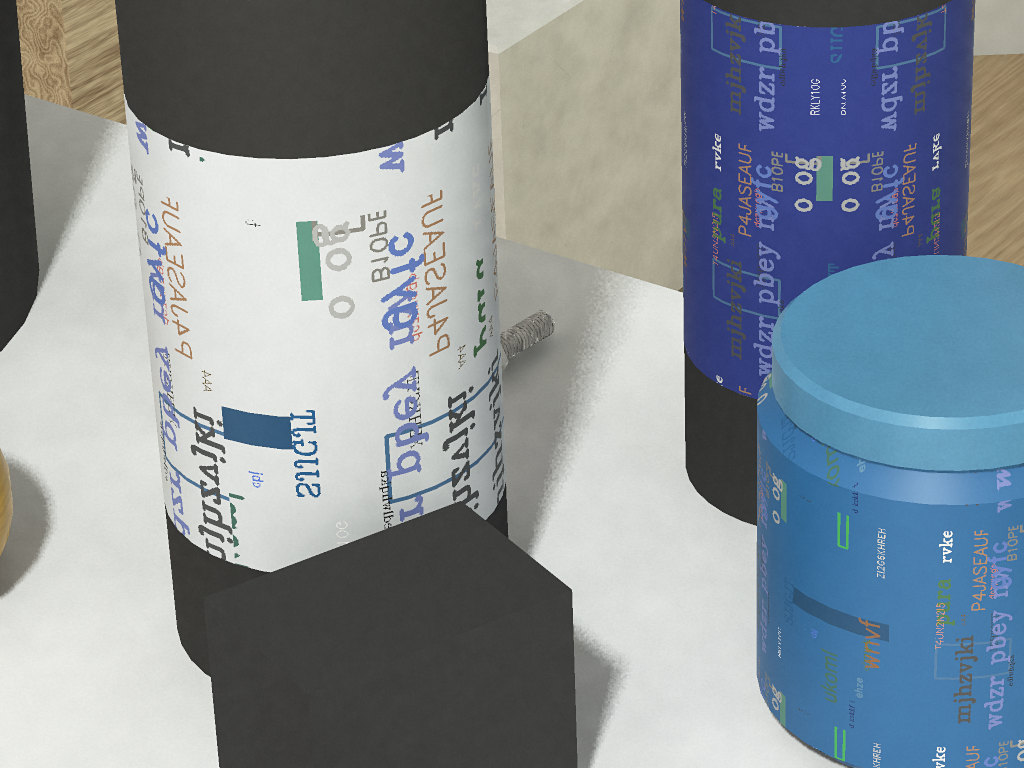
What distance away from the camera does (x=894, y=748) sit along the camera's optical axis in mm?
850

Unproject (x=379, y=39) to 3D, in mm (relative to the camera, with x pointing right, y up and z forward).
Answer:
(-30, 78, 808)

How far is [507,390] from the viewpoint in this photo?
40.53 inches

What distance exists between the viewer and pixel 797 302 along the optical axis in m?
0.856

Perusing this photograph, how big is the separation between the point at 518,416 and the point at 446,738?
8.17 inches

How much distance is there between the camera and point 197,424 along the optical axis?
0.867m

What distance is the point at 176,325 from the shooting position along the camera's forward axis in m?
0.857

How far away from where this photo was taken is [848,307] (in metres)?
0.853

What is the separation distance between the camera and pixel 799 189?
0.905 meters

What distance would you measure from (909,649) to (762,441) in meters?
0.060

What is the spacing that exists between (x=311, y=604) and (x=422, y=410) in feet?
0.207

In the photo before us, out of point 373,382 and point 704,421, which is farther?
point 704,421

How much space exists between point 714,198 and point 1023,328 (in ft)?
0.367

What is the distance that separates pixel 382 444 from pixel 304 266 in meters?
0.053

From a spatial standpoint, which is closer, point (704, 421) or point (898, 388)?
point (898, 388)

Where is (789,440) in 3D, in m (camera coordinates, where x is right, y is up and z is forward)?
(0.065, -0.013, 0.835)

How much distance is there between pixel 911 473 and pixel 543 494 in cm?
18.4

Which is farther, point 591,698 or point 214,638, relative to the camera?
point 591,698

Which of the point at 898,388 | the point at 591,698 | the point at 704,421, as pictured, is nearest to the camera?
the point at 898,388

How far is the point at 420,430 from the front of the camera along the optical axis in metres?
0.863

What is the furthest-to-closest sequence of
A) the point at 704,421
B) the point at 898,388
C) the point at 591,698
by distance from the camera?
the point at 704,421
the point at 591,698
the point at 898,388

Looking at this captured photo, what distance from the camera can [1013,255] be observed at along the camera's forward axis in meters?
3.037

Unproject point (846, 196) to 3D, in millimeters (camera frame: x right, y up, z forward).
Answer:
(85, 48, 905)
